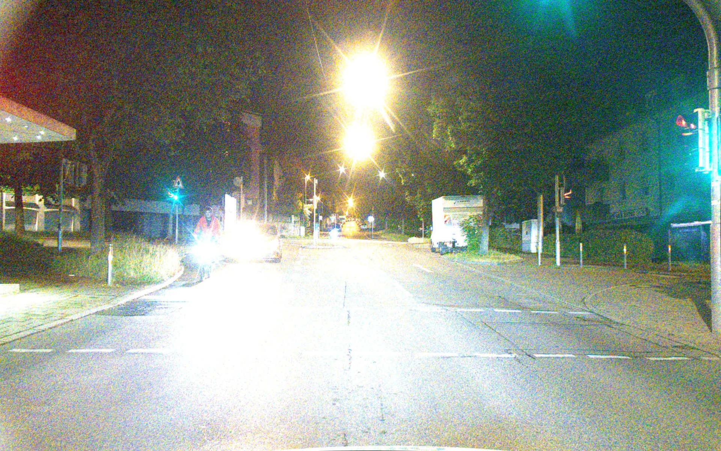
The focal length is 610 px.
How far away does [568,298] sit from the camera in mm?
13266

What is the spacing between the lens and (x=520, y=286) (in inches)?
642

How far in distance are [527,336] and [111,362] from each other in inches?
214

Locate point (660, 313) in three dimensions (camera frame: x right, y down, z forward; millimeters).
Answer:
(5292, 1568, 10920)

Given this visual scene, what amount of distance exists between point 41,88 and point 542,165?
18816 mm

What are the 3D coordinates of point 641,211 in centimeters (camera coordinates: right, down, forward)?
(1754, -63, 3865)

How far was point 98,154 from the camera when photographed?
1830cm

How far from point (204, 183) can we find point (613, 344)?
1676 inches

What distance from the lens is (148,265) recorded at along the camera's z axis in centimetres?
1504

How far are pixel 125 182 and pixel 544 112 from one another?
95.5ft

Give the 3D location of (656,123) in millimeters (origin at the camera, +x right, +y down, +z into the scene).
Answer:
(17863, -5747, 37378)

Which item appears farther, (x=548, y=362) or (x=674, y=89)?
(x=674, y=89)

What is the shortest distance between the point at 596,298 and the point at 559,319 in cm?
328

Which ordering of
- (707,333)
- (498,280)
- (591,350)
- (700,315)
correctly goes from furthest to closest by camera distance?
(498,280) → (700,315) → (707,333) → (591,350)

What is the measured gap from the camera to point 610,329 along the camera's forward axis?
30.7ft

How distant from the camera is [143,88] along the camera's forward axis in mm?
17354

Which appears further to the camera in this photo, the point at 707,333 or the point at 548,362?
the point at 707,333

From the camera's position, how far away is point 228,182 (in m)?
49.4

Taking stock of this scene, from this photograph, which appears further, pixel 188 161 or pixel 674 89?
pixel 188 161

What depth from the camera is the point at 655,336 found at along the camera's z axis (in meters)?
8.77

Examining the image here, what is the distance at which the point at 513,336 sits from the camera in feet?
28.4

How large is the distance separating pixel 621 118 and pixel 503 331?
42.9 m

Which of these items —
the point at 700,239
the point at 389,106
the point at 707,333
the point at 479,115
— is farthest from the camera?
the point at 389,106
